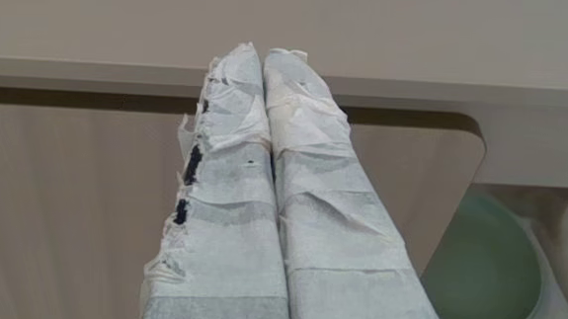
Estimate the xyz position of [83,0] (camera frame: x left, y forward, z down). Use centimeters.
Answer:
(13.1, 40.3, -10.4)

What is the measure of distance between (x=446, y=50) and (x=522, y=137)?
0.079 metres

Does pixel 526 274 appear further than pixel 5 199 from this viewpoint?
Yes

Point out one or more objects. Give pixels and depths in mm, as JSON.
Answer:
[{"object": "ribbed cabinet door", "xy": [47, 241], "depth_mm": 484}]

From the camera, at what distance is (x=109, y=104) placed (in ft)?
1.267

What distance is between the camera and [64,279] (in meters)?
0.526

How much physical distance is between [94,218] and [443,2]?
0.949ft

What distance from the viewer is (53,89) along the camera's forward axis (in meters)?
0.384

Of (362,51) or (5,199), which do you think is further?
(5,199)

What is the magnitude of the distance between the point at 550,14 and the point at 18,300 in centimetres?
47.7

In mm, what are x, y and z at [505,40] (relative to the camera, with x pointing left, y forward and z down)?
(-139, 425, -77)

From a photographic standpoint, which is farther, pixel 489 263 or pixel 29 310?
pixel 489 263

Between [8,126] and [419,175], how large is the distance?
26.9cm

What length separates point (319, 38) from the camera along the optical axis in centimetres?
40.4

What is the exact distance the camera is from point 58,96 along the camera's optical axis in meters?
0.384

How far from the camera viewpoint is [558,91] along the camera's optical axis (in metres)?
0.400

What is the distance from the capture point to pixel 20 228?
1.543ft

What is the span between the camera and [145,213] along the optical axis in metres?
0.462
